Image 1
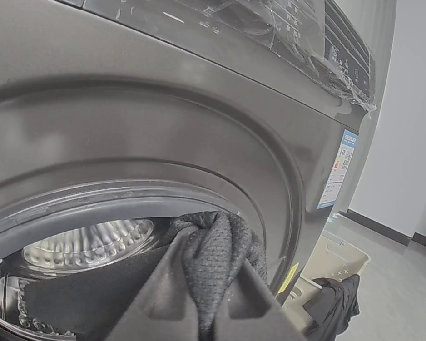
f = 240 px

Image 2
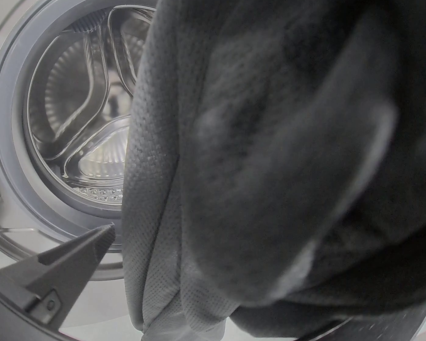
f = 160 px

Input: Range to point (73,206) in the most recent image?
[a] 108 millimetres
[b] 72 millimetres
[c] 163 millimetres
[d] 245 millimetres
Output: [c] 163 millimetres
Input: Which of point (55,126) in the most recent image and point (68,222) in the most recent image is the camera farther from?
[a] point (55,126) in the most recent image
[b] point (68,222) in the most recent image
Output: [a] point (55,126) in the most recent image
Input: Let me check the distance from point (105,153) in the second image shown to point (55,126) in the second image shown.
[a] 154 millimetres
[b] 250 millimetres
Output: [a] 154 millimetres
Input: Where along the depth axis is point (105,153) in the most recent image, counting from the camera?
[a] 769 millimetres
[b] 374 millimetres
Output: [b] 374 millimetres
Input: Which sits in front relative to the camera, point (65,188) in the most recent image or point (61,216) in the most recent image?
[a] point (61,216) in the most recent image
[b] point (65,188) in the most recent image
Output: [a] point (61,216) in the most recent image
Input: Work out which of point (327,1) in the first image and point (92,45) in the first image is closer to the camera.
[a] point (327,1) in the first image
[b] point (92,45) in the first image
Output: [b] point (92,45) in the first image
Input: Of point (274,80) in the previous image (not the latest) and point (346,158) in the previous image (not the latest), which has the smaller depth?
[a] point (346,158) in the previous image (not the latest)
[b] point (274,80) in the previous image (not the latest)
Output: [b] point (274,80) in the previous image (not the latest)
